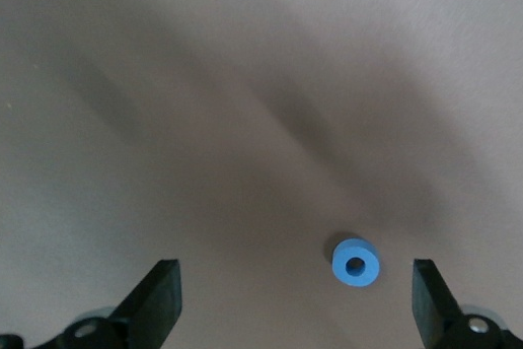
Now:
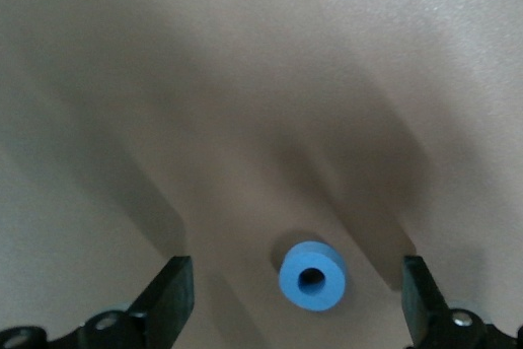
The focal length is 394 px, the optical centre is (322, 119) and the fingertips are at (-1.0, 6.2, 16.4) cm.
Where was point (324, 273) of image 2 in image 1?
[363, 260]
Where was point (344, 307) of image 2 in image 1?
[380, 282]
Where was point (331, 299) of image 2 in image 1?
[371, 277]
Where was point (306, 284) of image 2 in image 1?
[352, 269]
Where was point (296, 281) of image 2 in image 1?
[344, 267]
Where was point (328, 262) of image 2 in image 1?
[366, 252]
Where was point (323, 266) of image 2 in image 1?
[363, 255]
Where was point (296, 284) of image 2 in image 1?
[344, 269]
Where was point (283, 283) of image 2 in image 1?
[335, 269]
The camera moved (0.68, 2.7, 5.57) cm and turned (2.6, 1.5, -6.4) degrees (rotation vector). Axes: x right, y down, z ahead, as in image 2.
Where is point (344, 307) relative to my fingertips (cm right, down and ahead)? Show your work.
Same point in image 1: (380, 282)
Lens distortion: small
With the camera's turn undone = (380, 282) rotated by (-2.6, -1.5, 6.4) degrees = (351, 308)
Disparity in x = 351 - 344 = 7 px, too small to triangulate
Depth by eye ≈ 15.4 cm
Right of the camera = (x - centre x) * depth / focal length = (344 - 322) * 15.4 / 394 = 0.9 cm
Down from the camera = (y - centre y) * depth / focal length = (307 - 119) * 15.4 / 394 = 7.3 cm
Offset = (right, down, depth) - fingertips = (0.9, 7.3, 15.4) - (-1.0, 6.2, 16.4) = (1.9, 1.1, -1.0) cm
Between the fingers? maybe
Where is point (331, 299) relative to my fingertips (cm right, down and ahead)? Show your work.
Same point in image 1: (371, 277)
Lens distortion: small
With the camera's turn undone = (371, 277) rotated by (-2.6, -1.5, 6.4) degrees = (342, 302)
Disparity in x = 342 - 331 = 11 px
Pixels from centre = 342 - 322 = 20 px
Depth = (focal length * move right - pixels from centre * move ahead) / disparity = (394 * 0.68 - 20 * 5.57) / 11 = (267.92 - 111.4) / 11 = 156.52 / 11 = 14.2 cm
Right of the camera = (x - centre x) * depth / focal length = (331 - 322) * 14.2 / 394 = 0.3 cm
Down from the camera = (y - centre y) * depth / focal length = (299 - 119) * 14.2 / 394 = 6.5 cm
Offset = (right, down, depth) - fingertips = (0.3, 6.5, 14.2) - (-1.0, 6.2, 16.4) = (1.3, 0.3, -2.2) cm
Between the fingers? yes
